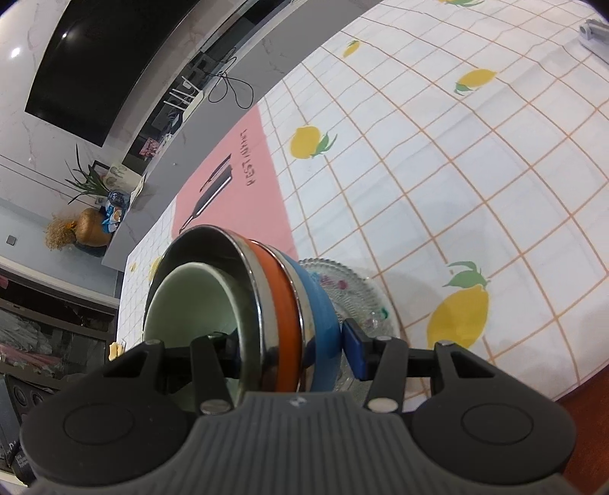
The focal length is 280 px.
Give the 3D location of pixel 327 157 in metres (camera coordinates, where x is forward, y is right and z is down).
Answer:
(0.291, 0.029, -0.106)

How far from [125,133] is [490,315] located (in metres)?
1.977

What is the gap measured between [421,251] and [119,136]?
1.939 m

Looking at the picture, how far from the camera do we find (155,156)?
1575 millimetres

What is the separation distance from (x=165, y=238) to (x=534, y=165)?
626 millimetres

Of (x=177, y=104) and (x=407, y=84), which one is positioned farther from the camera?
(x=177, y=104)

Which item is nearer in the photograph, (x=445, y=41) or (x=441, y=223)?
(x=441, y=223)

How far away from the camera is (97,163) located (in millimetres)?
1540

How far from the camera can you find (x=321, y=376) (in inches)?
4.54

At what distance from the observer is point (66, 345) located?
5.951 feet

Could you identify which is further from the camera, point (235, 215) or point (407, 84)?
point (235, 215)

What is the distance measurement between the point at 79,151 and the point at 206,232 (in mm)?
2044

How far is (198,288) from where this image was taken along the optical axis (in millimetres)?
142

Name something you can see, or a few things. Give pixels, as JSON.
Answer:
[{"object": "glass plate", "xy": [362, 289]}]

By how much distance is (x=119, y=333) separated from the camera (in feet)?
2.151

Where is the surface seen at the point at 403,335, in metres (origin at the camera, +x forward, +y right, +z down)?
(0.180, 0.070, 0.053)

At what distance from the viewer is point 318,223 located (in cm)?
26.9

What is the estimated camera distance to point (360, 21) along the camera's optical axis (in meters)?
0.349
